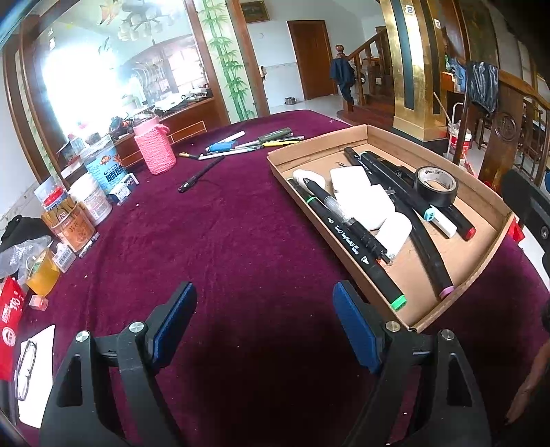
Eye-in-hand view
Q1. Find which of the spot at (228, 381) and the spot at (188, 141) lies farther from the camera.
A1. Probably the spot at (188, 141).

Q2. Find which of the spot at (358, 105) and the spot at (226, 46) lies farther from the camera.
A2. Probably the spot at (358, 105).

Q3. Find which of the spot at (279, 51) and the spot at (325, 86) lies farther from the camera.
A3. Probably the spot at (325, 86).

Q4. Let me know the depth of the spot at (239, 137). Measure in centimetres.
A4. Somewhere near 53.8 cm.

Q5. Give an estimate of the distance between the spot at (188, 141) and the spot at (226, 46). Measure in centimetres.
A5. Just about 90.9 cm.

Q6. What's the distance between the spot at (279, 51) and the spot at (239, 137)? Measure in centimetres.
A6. About 453.6 cm, straight-line.

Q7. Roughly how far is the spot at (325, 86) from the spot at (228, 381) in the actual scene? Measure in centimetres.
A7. That's roughly 539.5 cm.

